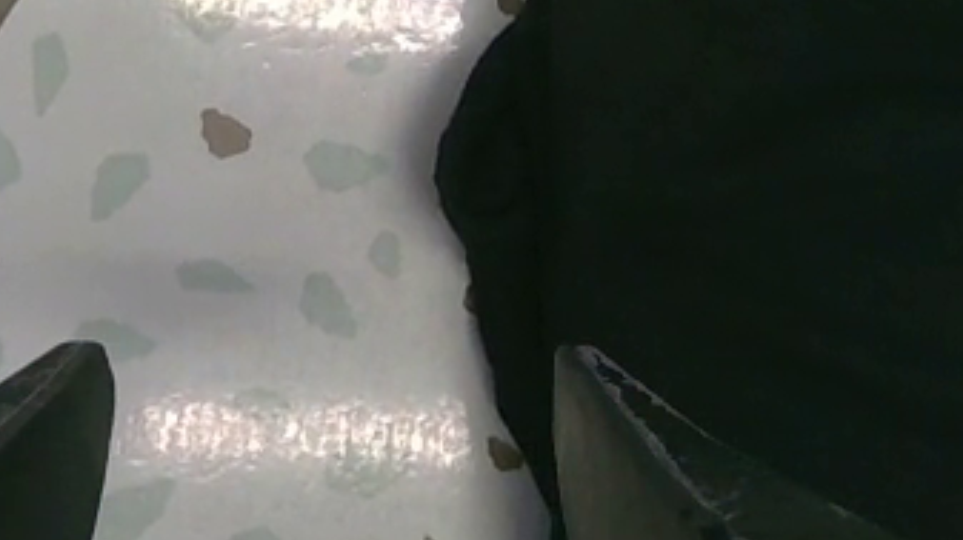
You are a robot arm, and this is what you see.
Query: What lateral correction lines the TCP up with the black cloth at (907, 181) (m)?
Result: Right by 0.115 m
